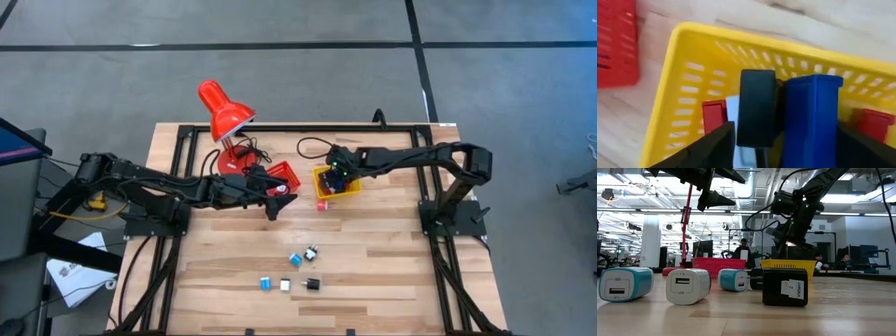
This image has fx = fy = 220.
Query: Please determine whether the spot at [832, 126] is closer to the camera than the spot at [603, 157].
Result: yes
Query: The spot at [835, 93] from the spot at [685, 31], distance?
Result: about 8.1 cm
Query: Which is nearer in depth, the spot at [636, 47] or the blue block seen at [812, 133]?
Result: the blue block seen at [812, 133]
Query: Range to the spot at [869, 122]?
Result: about 10.2 cm
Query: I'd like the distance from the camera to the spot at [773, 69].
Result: about 13.1 cm
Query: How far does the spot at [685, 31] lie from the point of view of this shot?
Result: about 11.6 cm
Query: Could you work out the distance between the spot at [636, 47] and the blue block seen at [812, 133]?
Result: about 16.8 cm
